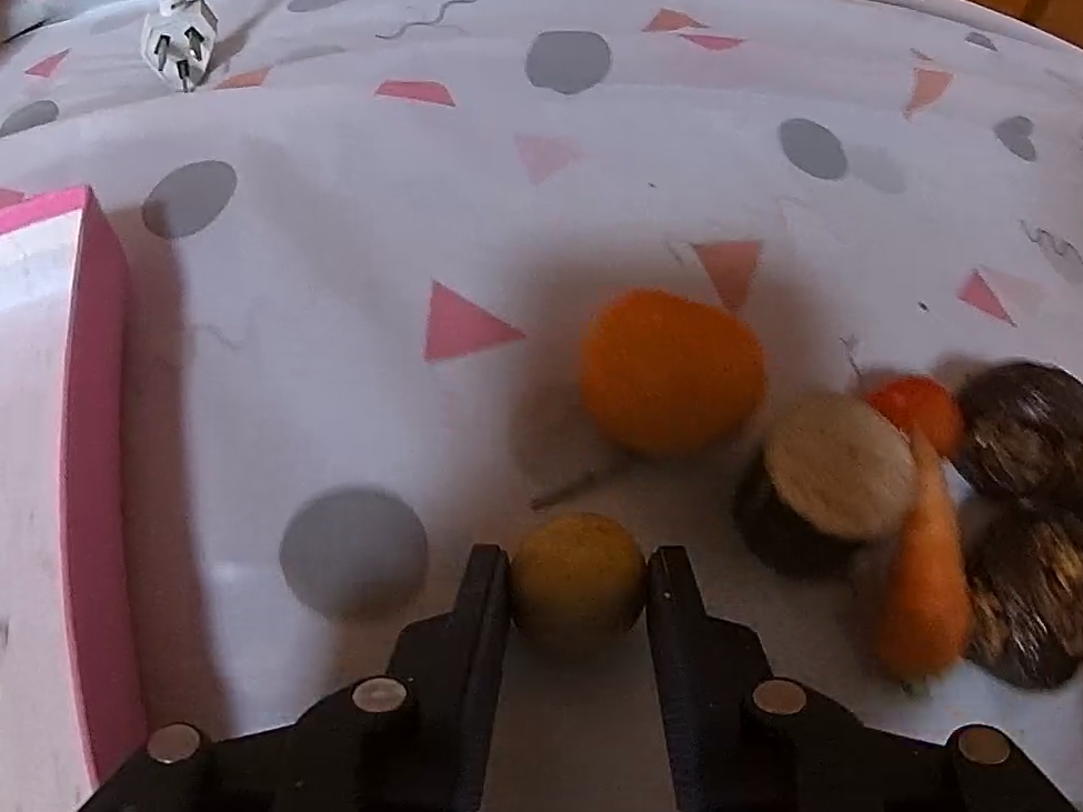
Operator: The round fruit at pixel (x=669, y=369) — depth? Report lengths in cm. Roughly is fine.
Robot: The depth is 14 centimeters.
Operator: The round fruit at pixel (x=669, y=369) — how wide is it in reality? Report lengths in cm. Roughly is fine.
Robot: Looks like 4 centimeters.
